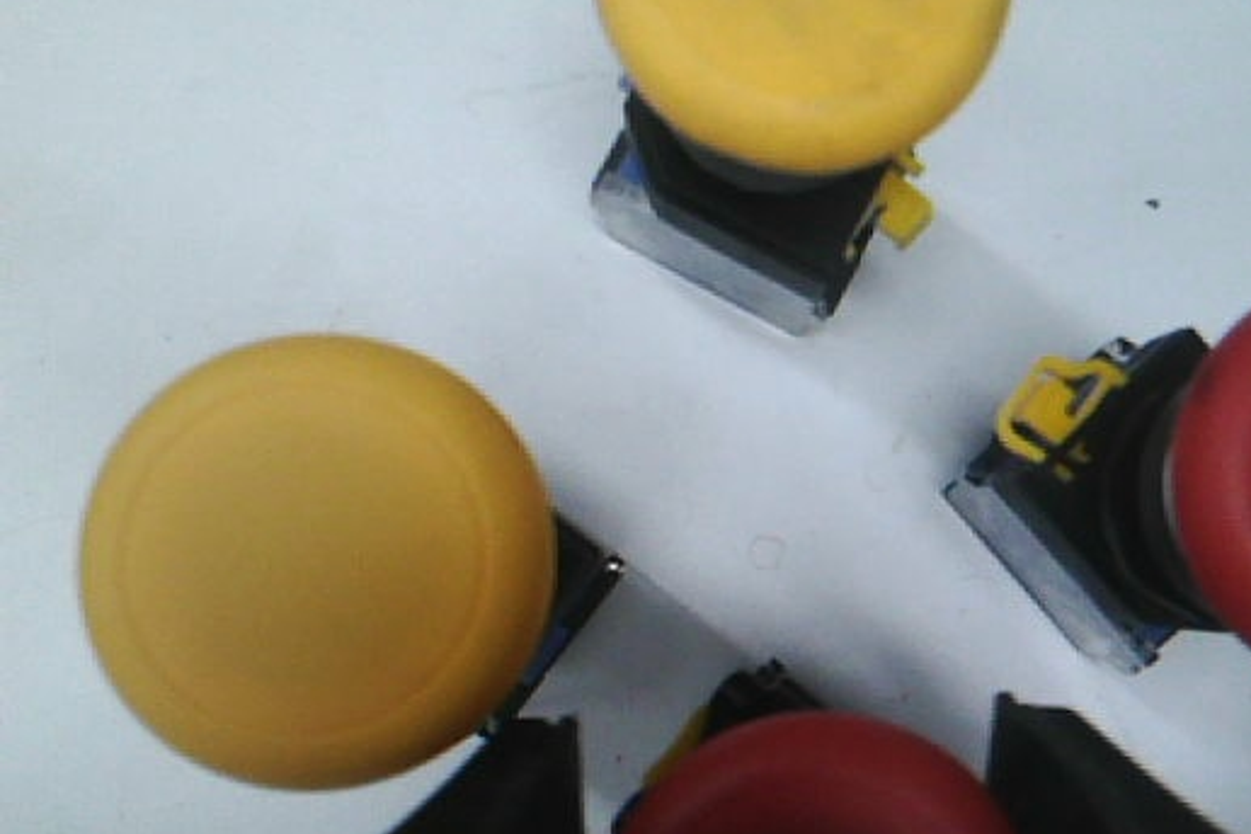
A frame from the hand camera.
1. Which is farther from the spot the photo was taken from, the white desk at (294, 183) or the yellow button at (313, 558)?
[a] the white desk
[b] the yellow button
a
